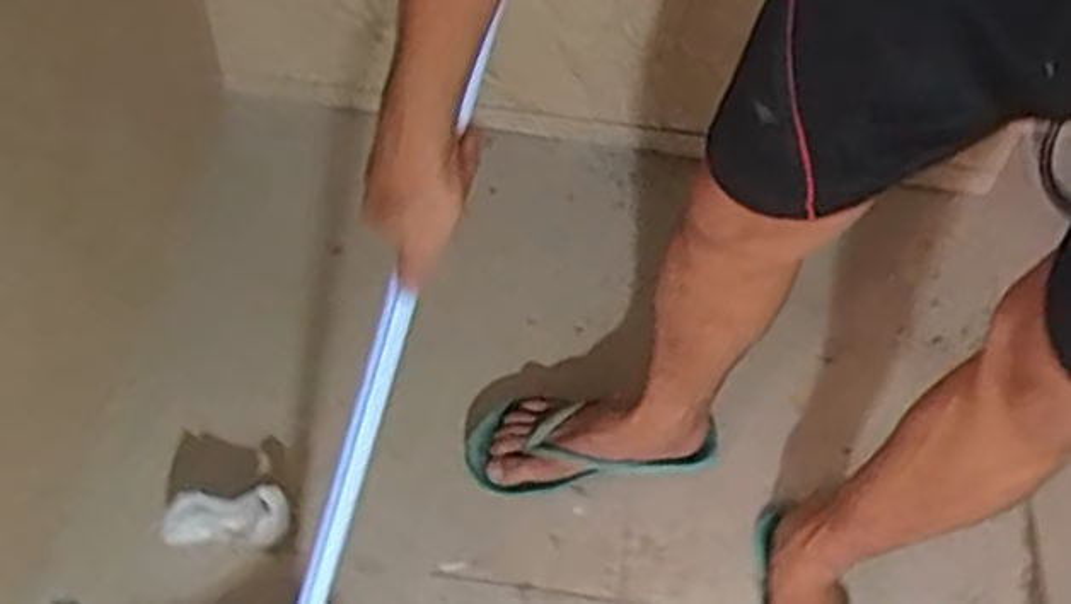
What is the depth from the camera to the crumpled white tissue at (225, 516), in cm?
103.8
